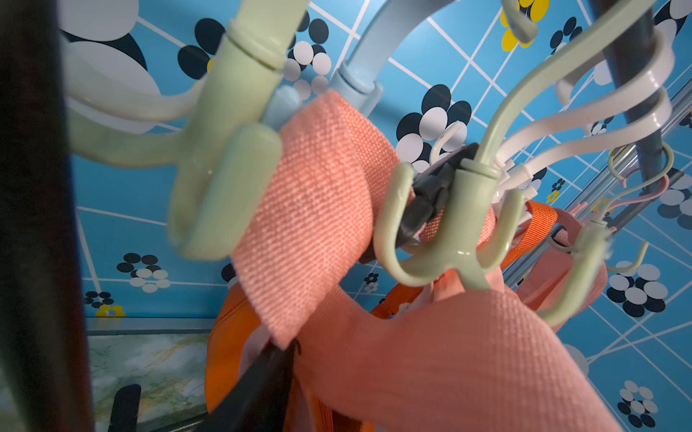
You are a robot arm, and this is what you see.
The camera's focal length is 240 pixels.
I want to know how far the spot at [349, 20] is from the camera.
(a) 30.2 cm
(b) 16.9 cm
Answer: (a)
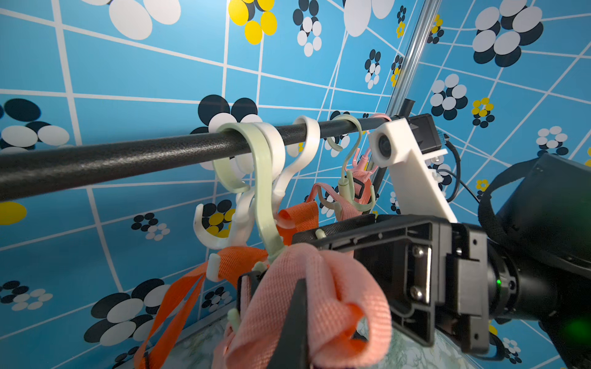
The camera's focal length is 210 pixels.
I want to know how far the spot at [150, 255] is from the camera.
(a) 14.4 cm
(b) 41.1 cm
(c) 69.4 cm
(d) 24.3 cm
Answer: (b)
